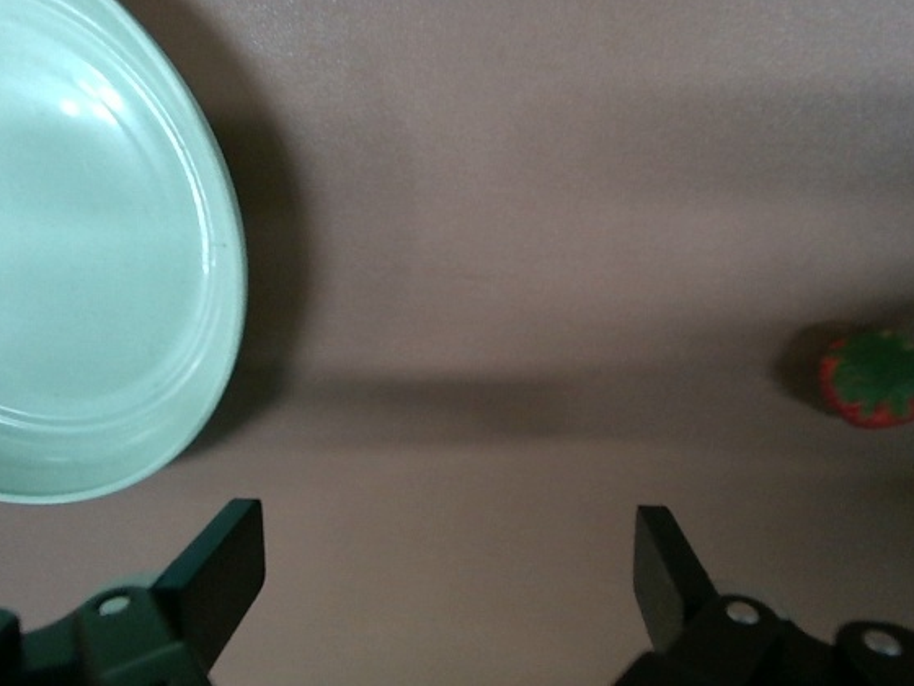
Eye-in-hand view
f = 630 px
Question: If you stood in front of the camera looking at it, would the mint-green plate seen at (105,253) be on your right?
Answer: yes

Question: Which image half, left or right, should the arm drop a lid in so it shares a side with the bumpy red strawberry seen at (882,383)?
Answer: right

